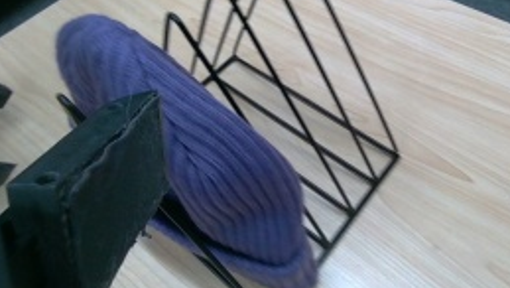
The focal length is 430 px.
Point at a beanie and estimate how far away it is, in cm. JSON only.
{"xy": [233, 178], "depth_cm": 20.3}
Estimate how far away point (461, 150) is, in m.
0.352
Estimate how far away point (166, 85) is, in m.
0.193
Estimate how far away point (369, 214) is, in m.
0.324
